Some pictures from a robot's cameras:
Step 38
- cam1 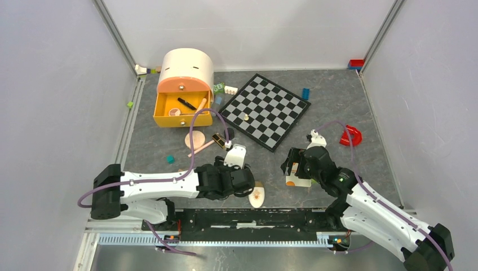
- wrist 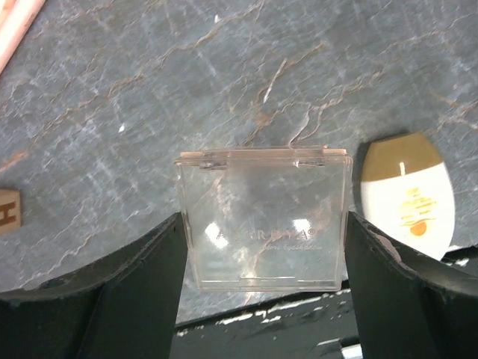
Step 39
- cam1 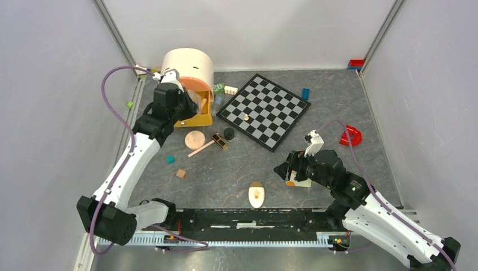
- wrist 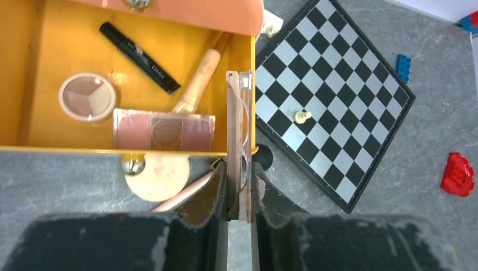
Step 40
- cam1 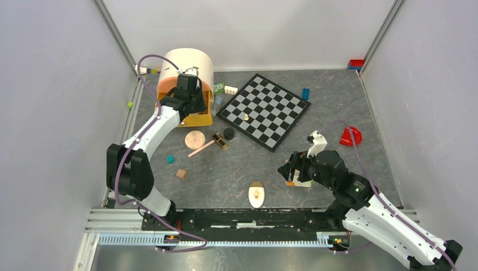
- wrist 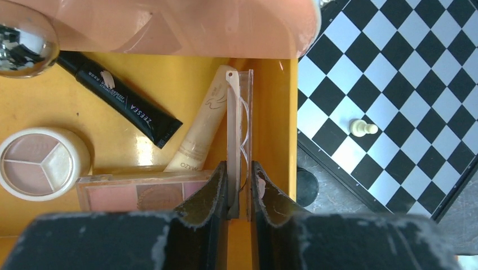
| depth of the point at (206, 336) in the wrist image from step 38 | 0.263 m |
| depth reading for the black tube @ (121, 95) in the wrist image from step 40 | 0.163 m |
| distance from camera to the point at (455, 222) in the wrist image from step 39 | 0.568 m |
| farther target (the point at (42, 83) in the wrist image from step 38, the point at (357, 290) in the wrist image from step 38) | The point at (42, 83) in the wrist image from step 38 |
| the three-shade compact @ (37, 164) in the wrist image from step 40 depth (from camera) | 0.158 m |
